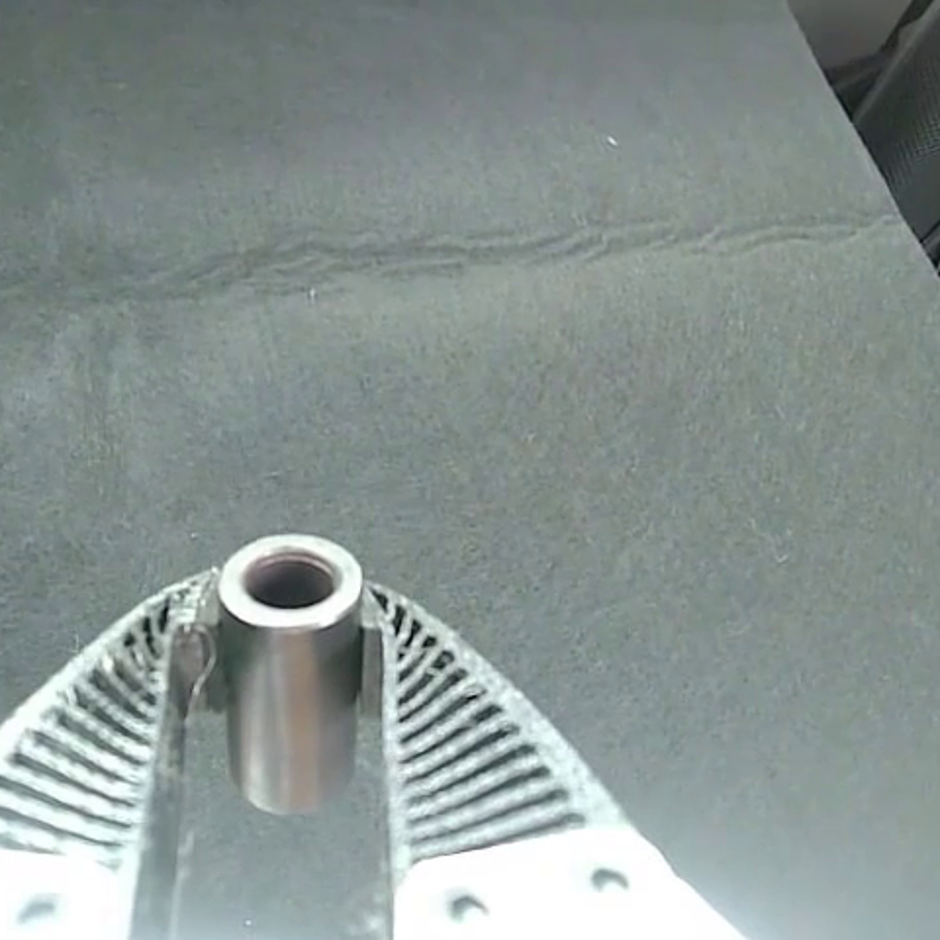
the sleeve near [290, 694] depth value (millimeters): 123
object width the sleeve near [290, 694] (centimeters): 2.1
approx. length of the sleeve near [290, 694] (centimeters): 4.3
